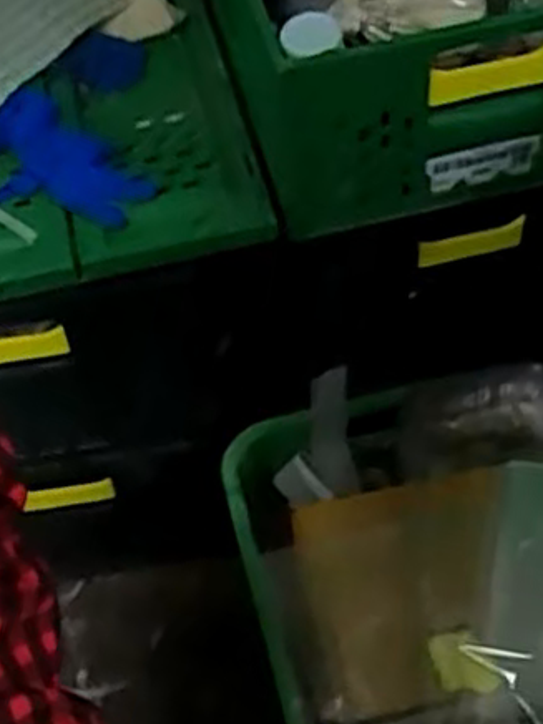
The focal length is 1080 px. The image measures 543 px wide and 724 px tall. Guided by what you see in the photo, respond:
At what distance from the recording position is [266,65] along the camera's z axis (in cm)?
86.5

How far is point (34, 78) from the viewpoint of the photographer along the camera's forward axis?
1061mm

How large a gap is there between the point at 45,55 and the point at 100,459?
41.1cm

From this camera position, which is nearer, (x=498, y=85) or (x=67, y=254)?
(x=498, y=85)

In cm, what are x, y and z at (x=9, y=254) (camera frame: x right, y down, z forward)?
(-23.4, -9.6, 97.1)

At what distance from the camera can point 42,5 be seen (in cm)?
110.3

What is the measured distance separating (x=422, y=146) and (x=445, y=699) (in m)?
0.463

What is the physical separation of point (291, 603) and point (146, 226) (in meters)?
0.366

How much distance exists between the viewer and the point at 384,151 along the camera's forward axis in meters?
0.892

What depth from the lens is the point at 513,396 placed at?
1118 millimetres

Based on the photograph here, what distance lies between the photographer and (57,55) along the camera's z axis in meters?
1.077

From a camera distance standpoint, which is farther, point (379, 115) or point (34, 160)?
point (34, 160)

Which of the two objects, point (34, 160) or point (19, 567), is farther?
point (34, 160)

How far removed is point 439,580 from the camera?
0.963m

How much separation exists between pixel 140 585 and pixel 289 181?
0.564m

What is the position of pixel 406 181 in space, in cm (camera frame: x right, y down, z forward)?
(11.5, -15.3, 92.4)

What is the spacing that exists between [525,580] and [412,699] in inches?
5.71

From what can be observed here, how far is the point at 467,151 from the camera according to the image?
2.993 ft

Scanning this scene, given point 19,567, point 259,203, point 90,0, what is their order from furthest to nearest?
1. point 90,0
2. point 259,203
3. point 19,567

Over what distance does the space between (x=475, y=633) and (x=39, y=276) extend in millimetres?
491

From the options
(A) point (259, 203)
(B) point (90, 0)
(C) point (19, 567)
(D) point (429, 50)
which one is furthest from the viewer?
(B) point (90, 0)

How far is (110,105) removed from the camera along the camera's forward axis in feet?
3.401

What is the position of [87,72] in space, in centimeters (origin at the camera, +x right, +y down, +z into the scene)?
(-18.0, -28.3, 106.3)
